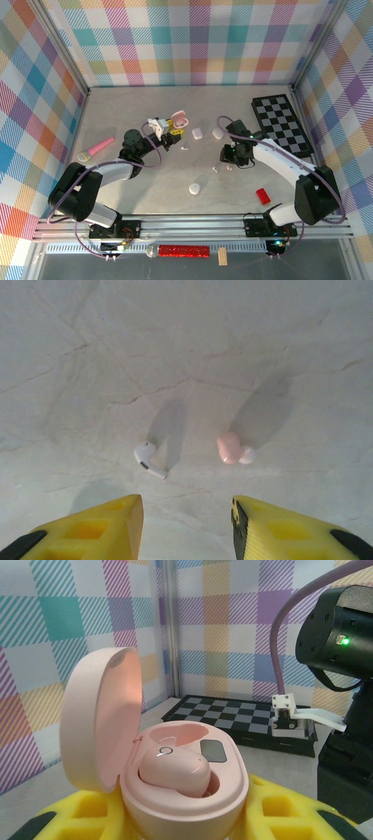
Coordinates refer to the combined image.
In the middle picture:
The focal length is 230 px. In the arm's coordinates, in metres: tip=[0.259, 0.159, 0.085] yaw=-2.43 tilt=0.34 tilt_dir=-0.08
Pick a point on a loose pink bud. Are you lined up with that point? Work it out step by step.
Loose pink bud: pixel (232, 449)
Spot straight below the gripper: (211, 447)
Offset right in the image ~ 0.015 m
Offset up in the image ~ 0.002 m
Image right, in the arm's axes = (cos(yaw), sin(yaw)) = (cos(-2.43), sin(-2.43)) = (-0.757, -0.653)
Image up, in the arm's axes = (-sin(yaw), cos(yaw)) = (0.653, -0.757)
Move = offset right * image right + offset up * image up = 0.015 * (-0.757, -0.653) + 0.002 * (0.653, -0.757) = (-0.010, -0.011) m
New position = tip + move = (0.259, 0.159) + (-0.010, -0.011) = (0.249, 0.148) m
Distance to move = sqrt((-0.010)**2 + (-0.011)**2) = 0.015 m
Lined up (within 0.02 m)? 0.015 < 0.02, so yes
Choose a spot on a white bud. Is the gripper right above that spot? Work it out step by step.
White bud: pixel (144, 452)
Spot straight below the gripper: (211, 447)
Offset right in the image ~ -0.047 m
Offset up in the image ~ -0.004 m
Image right, in the arm's axes = (cos(yaw), sin(yaw)) = (cos(-2.43), sin(-2.43)) = (-0.757, -0.653)
Image up, in the arm's axes = (-sin(yaw), cos(yaw)) = (0.653, -0.757)
Move = offset right * image right + offset up * image up = -0.047 * (-0.757, -0.653) + (-0.004) * (0.653, -0.757) = (0.033, 0.034) m
New position = tip + move = (0.259, 0.159) + (0.033, 0.034) = (0.292, 0.193) m
Distance to move = sqrt(0.033**2 + 0.034**2) = 0.047 m
Lined up (within 0.02 m)? 0.047 >= 0.02, so no
